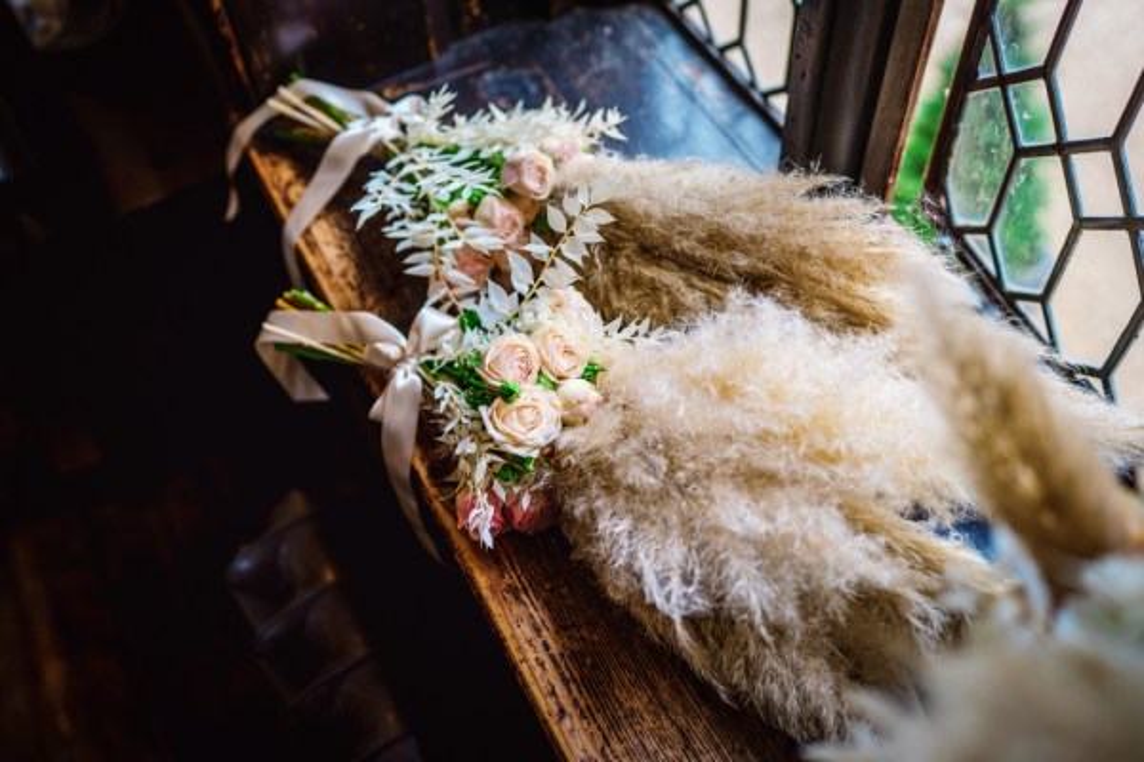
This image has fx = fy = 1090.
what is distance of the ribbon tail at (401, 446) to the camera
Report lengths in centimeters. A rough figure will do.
The camera sees the ribbon tail at (401, 446) at a depth of 92 centimeters.
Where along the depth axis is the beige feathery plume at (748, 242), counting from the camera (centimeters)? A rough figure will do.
From where the picture was taken, the beige feathery plume at (748, 242) is about 87 centimeters away.
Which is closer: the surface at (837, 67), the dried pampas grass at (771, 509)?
Out of the surface at (837, 67) and the dried pampas grass at (771, 509), closest to the camera is the dried pampas grass at (771, 509).
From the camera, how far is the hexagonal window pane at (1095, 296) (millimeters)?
The hexagonal window pane at (1095, 296) appears at a camera distance of 837 millimeters.
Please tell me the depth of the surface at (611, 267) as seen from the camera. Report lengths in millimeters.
The camera sees the surface at (611, 267) at a depth of 917 millimeters.
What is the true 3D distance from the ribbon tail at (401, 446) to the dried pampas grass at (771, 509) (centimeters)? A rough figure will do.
The segment joining the ribbon tail at (401, 446) and the dried pampas grass at (771, 509) has a length of 33 centimeters.
